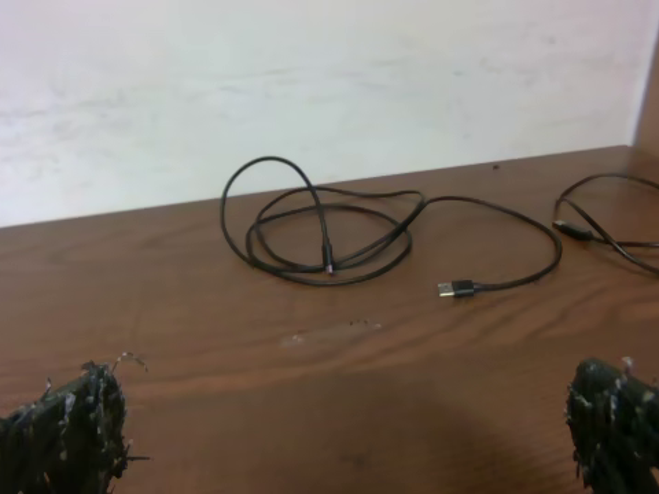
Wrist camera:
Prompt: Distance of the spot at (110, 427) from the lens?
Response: approx. 0.091 metres

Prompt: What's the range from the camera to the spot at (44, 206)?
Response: approx. 0.561 metres

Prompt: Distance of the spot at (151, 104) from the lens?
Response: approx. 0.525 metres

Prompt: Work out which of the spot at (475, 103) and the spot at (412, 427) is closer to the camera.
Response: the spot at (412, 427)

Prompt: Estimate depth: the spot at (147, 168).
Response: approx. 0.560 metres

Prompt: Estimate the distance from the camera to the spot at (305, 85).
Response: approx. 0.543 metres

